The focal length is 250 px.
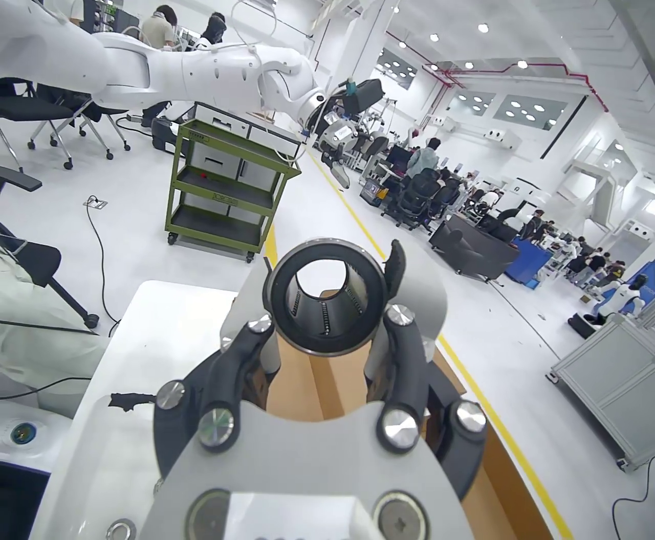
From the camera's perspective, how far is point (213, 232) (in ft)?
5.513

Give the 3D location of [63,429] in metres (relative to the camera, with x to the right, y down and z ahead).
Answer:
(-0.605, 0.400, 0.512)

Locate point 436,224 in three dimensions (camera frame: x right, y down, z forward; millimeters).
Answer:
(2129, -651, 4453)

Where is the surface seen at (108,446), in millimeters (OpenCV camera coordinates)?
(-335, 295, 355)

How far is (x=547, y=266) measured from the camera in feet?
15.971

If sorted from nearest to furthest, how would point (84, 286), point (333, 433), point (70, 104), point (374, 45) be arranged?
point (333, 433) < point (84, 286) < point (70, 104) < point (374, 45)

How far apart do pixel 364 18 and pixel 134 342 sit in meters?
6.497

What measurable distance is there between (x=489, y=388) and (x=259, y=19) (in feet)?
24.865

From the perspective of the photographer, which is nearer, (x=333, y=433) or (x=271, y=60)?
(x=333, y=433)

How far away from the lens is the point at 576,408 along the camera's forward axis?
2.054 m

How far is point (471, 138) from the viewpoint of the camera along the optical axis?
252.25 inches

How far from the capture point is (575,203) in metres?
4.764

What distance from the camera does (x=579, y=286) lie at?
206.66 inches

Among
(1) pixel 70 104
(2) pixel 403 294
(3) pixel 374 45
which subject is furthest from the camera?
(3) pixel 374 45

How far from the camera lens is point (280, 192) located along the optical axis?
1.660 meters

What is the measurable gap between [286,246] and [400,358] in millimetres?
2123

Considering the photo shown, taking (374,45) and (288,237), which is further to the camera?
(374,45)

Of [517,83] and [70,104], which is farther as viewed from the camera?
[517,83]

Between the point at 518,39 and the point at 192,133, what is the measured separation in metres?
6.032

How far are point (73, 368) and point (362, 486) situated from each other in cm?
79.3

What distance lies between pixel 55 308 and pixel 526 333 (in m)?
4.111

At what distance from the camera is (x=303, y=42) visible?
5.754 m

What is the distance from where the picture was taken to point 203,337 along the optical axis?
0.572 m
